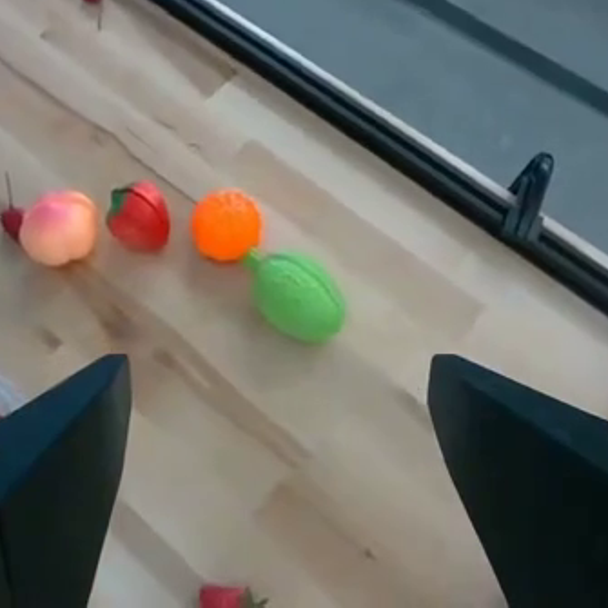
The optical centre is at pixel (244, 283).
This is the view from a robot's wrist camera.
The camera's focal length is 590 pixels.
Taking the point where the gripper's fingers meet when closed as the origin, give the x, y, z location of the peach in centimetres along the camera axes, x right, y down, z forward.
[-13.5, -5.6, 29.5]
